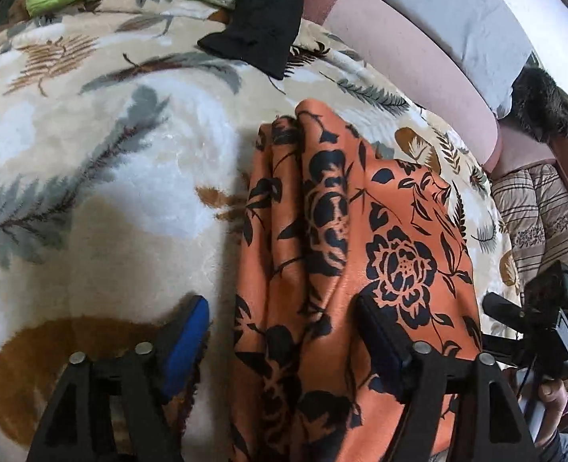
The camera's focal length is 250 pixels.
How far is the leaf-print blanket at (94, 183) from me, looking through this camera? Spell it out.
nine centimetres
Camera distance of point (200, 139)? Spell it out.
fourteen centimetres
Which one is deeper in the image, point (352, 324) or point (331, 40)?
point (331, 40)
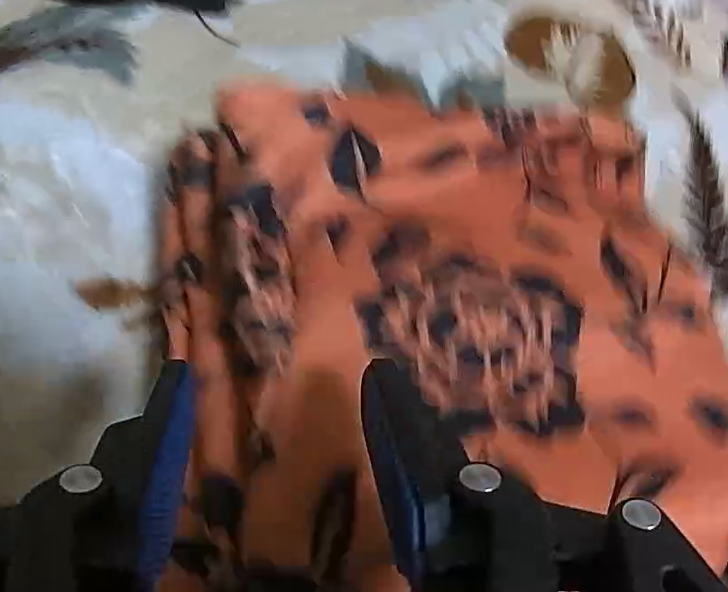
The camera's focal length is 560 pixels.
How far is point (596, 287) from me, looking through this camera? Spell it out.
twenty centimetres
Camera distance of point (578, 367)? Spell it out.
eighteen centimetres
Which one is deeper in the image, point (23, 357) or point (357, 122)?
point (357, 122)
